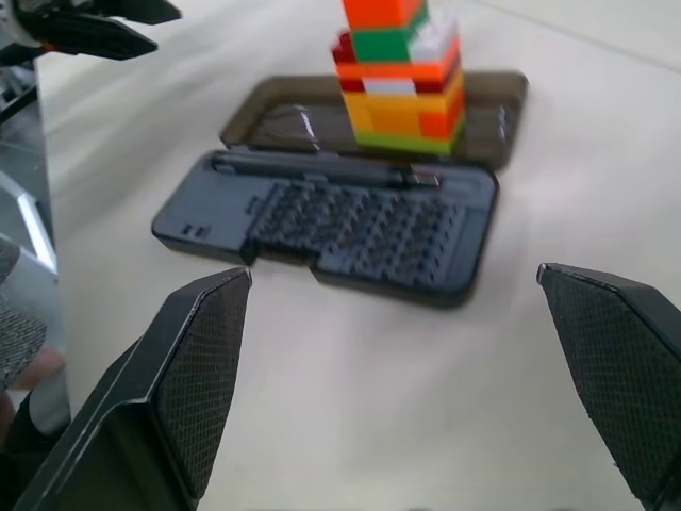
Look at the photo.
### Which sits closer to the camera, pixel [470, 274] or pixel [458, 162], in this frame?
pixel [470, 274]

### What is the range offset of pixel [452, 257] behind pixel [635, 355]?
13.5 cm

### What distance separates pixel [483, 232] from the camera?
20.7 cm

### Estimate the camera's range to pixel [349, 320].
21.0 cm

